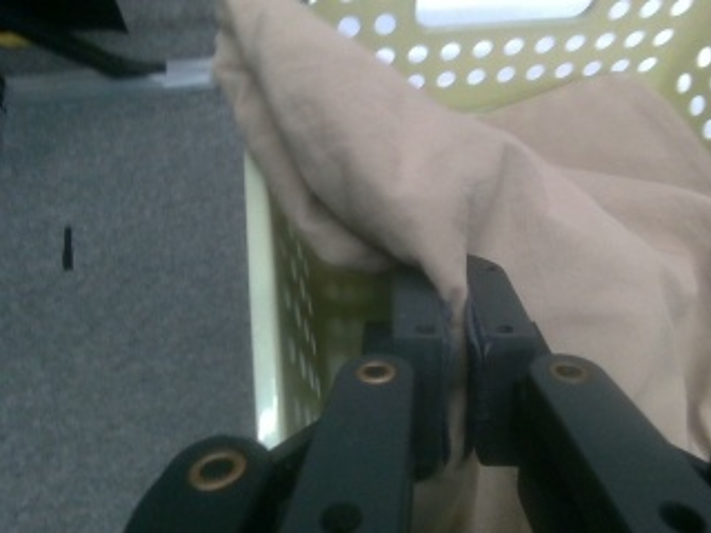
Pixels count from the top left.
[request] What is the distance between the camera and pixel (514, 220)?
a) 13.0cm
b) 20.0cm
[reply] a) 13.0cm
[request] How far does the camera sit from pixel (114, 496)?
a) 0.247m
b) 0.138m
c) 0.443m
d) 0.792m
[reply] d) 0.792m
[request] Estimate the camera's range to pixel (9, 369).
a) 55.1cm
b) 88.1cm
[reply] b) 88.1cm
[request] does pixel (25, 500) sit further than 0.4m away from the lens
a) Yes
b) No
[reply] a) Yes
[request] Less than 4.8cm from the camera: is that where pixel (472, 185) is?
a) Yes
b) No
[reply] b) No
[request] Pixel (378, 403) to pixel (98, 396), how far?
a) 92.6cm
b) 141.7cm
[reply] a) 92.6cm
